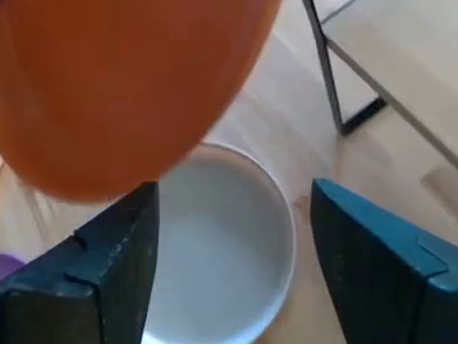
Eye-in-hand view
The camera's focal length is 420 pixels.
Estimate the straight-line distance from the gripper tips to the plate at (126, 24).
Roughly 9.9 cm

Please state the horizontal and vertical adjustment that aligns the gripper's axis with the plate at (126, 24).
4.1 cm left, 3.5 cm up

